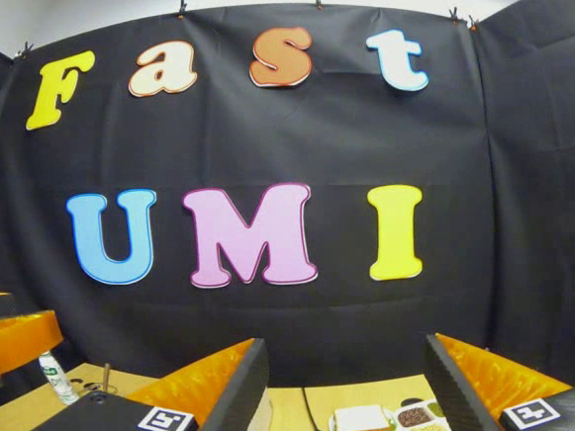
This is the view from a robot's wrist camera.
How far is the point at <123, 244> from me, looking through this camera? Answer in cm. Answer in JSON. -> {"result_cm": 90.7}
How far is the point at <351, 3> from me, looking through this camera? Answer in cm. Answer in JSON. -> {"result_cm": 113.1}
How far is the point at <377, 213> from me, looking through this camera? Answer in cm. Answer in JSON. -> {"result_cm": 94.2}
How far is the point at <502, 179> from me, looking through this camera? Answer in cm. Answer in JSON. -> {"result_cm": 91.3}
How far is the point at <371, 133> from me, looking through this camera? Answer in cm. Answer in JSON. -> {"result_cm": 97.2}
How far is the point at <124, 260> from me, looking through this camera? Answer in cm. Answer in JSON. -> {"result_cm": 90.3}
